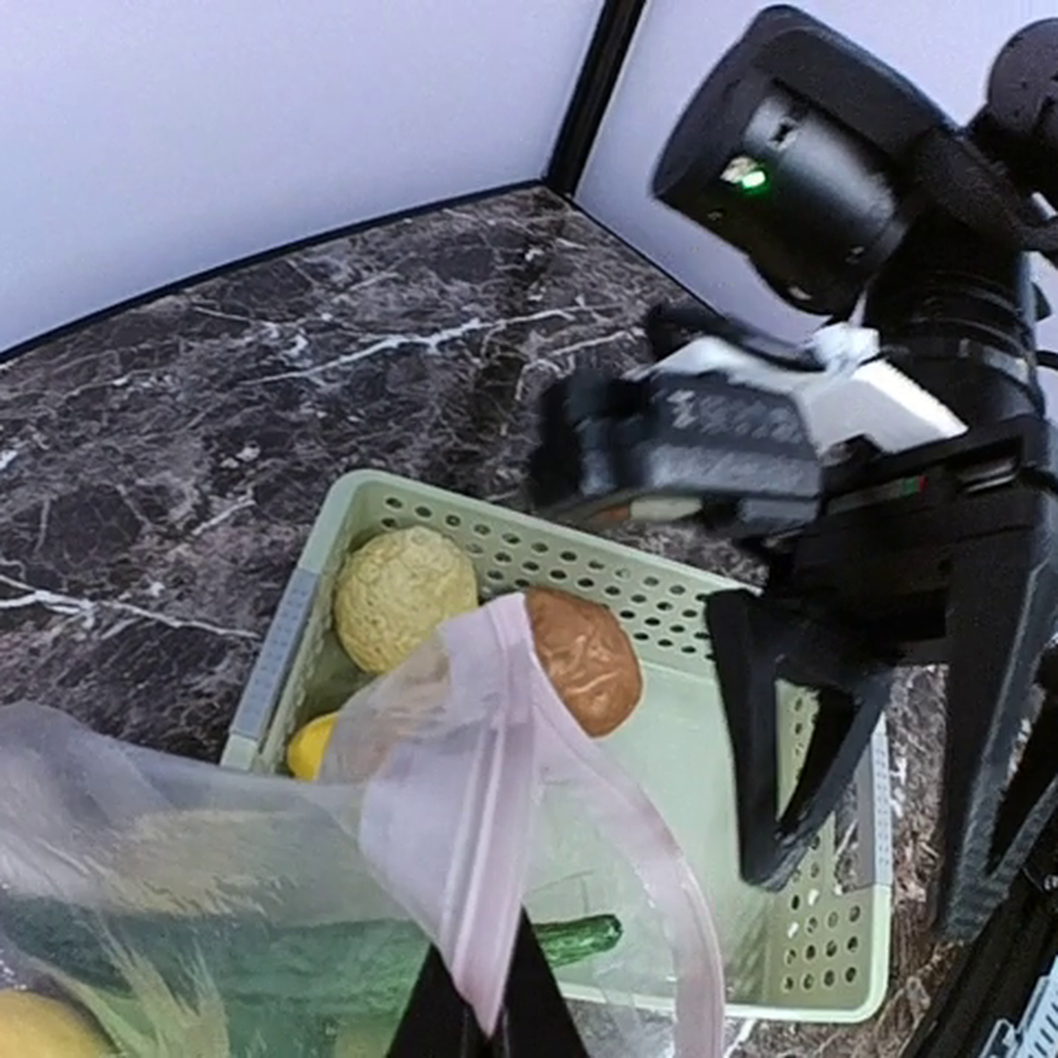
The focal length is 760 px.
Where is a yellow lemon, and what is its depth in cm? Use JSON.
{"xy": [14, 1023], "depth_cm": 20.4}
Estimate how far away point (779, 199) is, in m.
0.166
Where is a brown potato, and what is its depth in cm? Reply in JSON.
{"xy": [583, 644], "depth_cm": 35.9}
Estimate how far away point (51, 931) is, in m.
0.244
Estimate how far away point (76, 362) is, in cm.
46.3
